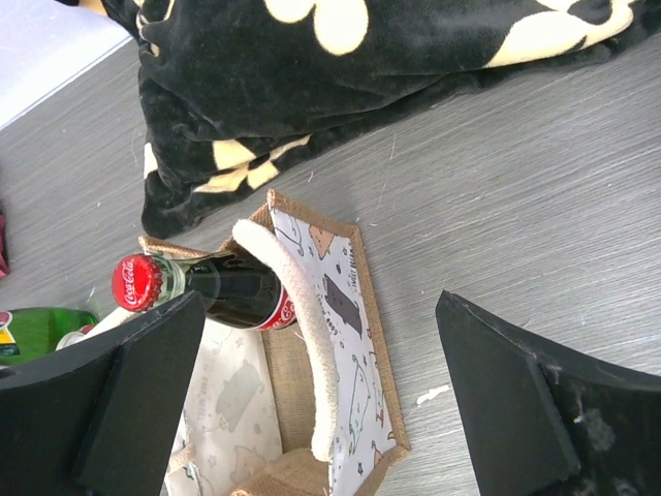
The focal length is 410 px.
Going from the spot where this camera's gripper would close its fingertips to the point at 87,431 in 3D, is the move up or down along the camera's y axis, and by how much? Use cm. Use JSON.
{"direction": "down", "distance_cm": 1.8}

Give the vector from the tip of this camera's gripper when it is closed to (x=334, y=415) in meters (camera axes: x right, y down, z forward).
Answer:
(0.006, 0.054, 0.030)

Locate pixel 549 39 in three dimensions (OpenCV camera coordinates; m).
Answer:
(0.173, -0.163, 0.308)

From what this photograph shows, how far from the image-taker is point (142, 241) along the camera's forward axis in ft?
1.010

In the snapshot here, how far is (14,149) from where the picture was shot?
2.083 feet

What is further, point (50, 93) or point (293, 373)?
point (50, 93)

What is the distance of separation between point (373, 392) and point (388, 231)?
0.493 feet

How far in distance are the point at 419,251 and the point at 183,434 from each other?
253 mm

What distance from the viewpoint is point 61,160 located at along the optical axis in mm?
591

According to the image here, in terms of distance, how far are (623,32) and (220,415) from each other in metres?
0.456

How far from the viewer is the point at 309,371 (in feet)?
1.347

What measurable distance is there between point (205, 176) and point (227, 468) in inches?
11.44

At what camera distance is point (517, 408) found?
0.087 metres

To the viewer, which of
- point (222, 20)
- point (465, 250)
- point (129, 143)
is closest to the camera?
point (222, 20)

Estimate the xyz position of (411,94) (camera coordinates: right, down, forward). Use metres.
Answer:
(0.082, -0.150, 0.383)

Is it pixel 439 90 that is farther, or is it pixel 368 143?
pixel 368 143

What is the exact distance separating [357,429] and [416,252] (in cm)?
17.2

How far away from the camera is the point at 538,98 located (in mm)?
359

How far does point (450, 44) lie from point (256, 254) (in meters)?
0.242

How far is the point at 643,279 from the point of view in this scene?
1.036 ft

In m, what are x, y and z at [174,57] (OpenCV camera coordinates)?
(-0.132, -0.171, 0.352)

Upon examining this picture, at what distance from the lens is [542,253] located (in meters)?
0.344

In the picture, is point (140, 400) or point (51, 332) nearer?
point (140, 400)

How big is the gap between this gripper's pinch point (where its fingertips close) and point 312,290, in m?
0.016

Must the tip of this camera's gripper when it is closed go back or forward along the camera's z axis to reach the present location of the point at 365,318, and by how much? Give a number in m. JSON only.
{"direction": "forward", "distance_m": 0.231}

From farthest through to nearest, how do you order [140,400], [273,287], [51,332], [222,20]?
[51,332]
[222,20]
[273,287]
[140,400]

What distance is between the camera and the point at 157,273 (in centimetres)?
18.7
